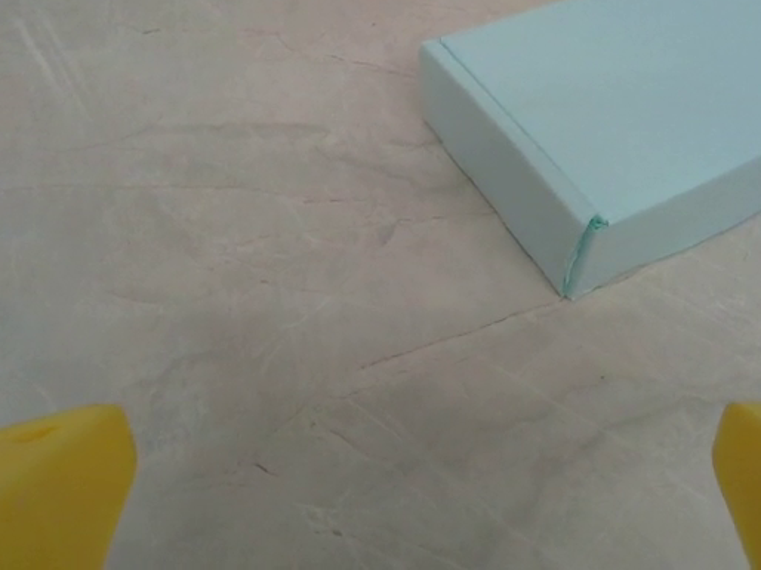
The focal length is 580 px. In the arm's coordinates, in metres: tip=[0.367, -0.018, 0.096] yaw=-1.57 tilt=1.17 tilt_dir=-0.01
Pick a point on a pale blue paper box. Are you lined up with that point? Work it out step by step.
Pale blue paper box: at (631, 117)
Where the gripper would land if lowered straight down: (415, 546)
Offset right in the image ~ 0.072 m
Offset up in the image ~ 0.118 m
Image right, in the arm's axes = (cos(yaw), sin(yaw)) = (cos(-1.57), sin(-1.57)) = (0.001, -1.000)
Image up, in the arm's axes = (-sin(yaw), cos(yaw)) = (1.000, 0.001)
Move = offset right * image right + offset up * image up = 0.072 * (0.001, -1.000) + 0.118 * (1.000, 0.001) = (0.118, -0.072) m
New position = tip + move = (0.367, -0.018) + (0.118, -0.072) = (0.485, -0.090) m
Length of the move = sqrt(0.118**2 + (-0.072)**2) = 0.138 m
Lined up (within 0.02 m)? 0.138 >= 0.02, so no
